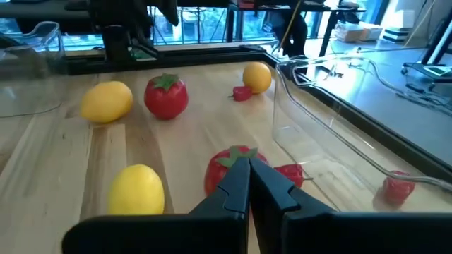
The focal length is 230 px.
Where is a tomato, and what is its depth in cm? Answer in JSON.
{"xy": [165, 92], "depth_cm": 33.7}
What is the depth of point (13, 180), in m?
0.252
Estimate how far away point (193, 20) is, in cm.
291.5
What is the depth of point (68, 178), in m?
0.261
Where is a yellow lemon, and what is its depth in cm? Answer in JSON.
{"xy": [135, 194], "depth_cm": 20.0}
